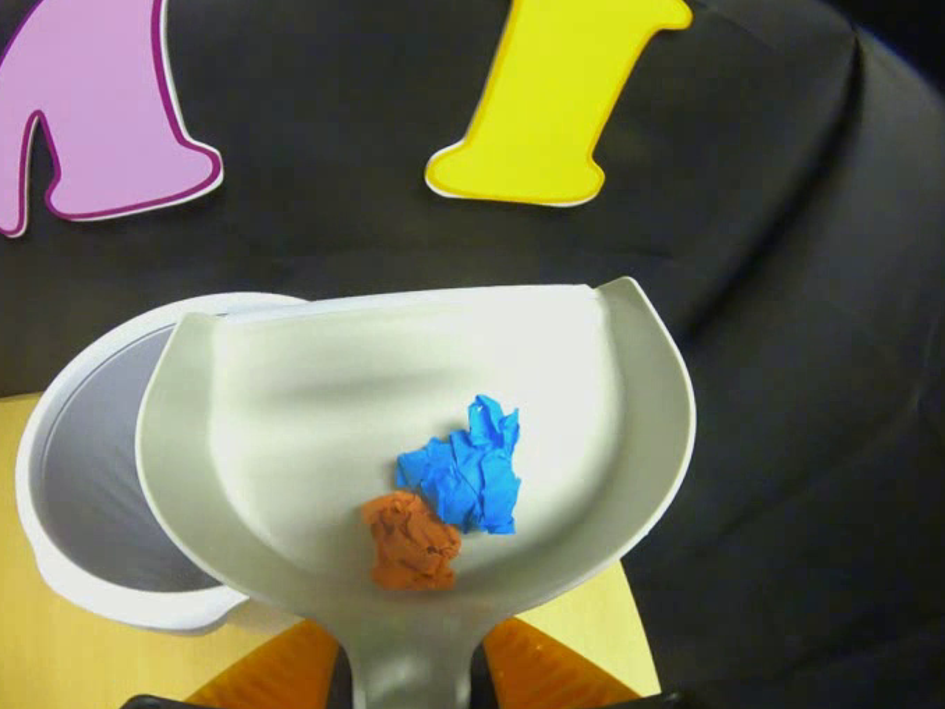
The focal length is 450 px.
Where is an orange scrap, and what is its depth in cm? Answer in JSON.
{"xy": [414, 538], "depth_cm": 14.4}
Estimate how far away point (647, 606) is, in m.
0.639
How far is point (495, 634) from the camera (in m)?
0.109
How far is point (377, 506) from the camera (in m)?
0.155
